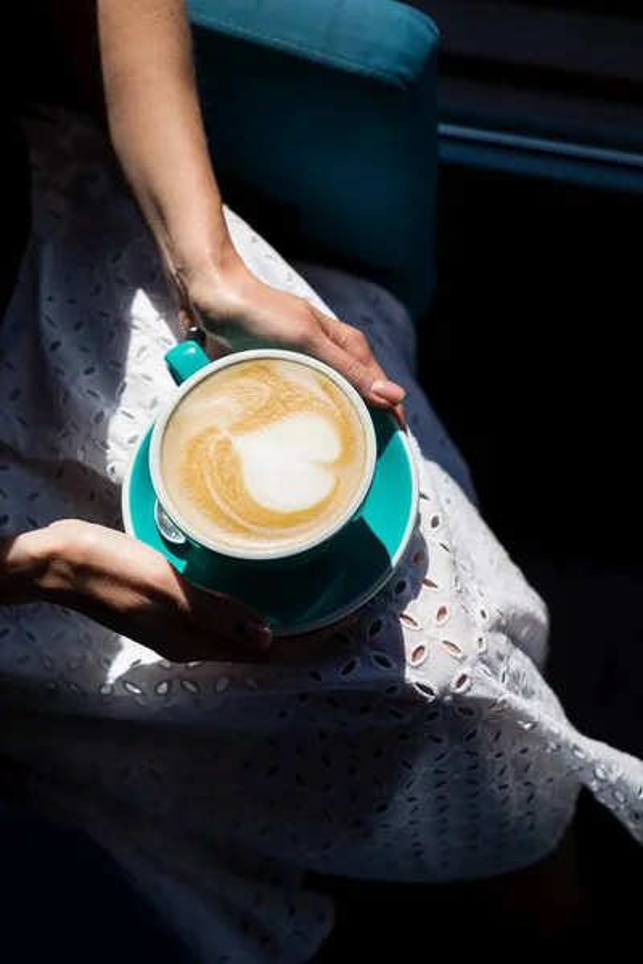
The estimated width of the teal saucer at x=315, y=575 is 14.6 cm.
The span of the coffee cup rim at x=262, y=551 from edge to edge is 11.2 cm.
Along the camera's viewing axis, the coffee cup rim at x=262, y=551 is 82.0 cm out.
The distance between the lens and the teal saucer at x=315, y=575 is 87.6 cm.
